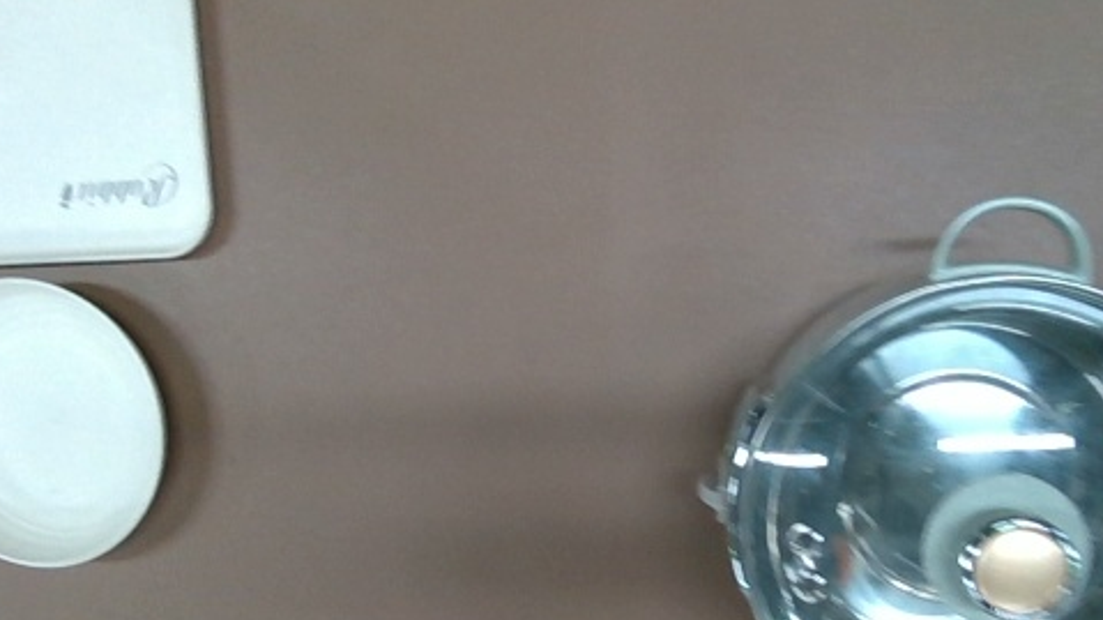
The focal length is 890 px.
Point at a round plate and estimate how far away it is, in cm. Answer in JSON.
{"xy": [35, 422], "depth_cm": 62.7}
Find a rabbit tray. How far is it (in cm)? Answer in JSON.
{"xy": [54, 88], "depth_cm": 59.0}
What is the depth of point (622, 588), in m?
0.583
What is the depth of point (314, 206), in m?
0.579
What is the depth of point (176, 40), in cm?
57.3
